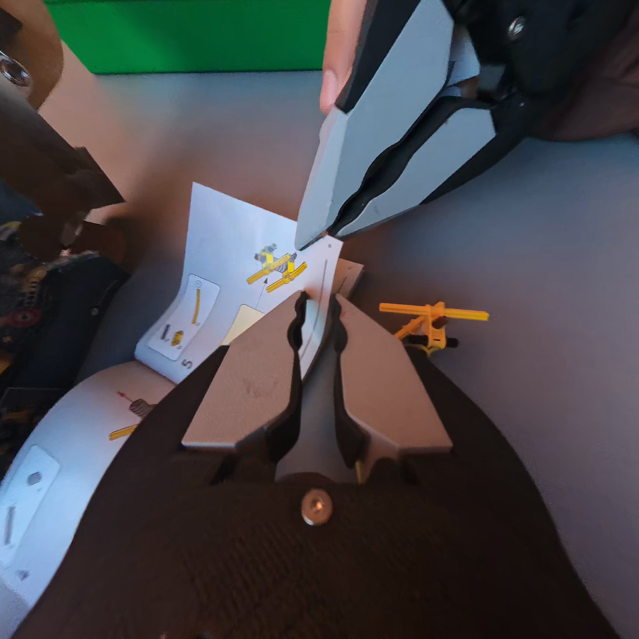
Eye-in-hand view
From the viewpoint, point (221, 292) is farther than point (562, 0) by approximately 87mm.
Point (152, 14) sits 208mm from the camera.
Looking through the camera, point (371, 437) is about 66mm away.
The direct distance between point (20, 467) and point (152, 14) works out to 317mm.
